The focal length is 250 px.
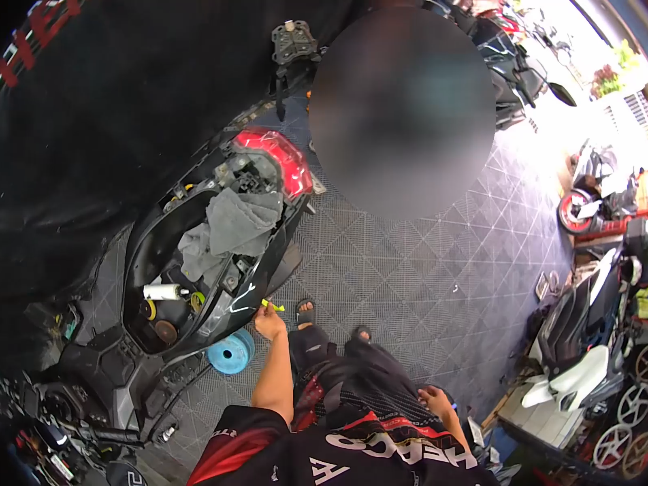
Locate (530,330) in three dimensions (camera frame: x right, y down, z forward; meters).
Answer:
(1.888, 0.809, 1.604)

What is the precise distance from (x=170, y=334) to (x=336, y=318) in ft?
3.12

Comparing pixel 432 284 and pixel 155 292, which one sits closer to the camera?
pixel 155 292

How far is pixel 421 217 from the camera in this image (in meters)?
1.61

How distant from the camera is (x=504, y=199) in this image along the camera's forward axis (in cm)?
178.3

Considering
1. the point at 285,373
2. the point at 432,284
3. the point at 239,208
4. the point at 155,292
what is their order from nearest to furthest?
the point at 285,373 < the point at 239,208 < the point at 155,292 < the point at 432,284

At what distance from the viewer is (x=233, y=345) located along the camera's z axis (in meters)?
1.17

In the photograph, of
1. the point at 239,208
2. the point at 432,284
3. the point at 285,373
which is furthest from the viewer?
the point at 432,284

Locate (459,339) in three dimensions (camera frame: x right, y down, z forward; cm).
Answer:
(99.1, 71.6, 154.6)

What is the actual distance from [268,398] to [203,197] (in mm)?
637

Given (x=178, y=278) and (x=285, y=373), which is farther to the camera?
(x=178, y=278)

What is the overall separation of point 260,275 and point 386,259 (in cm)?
98.1

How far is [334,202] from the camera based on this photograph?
1.55 m

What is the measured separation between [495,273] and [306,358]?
5.812 ft

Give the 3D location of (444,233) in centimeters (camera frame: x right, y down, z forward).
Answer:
(86.6, -6.8, 165.5)

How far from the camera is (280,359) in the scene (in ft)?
1.78

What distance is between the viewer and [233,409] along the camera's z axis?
12.87 inches

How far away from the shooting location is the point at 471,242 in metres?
1.67

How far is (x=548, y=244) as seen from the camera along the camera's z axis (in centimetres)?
187.0

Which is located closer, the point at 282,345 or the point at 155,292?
the point at 282,345

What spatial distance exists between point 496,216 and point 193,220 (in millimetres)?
2148

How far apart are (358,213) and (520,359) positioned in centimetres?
216.5

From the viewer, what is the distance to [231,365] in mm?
1156
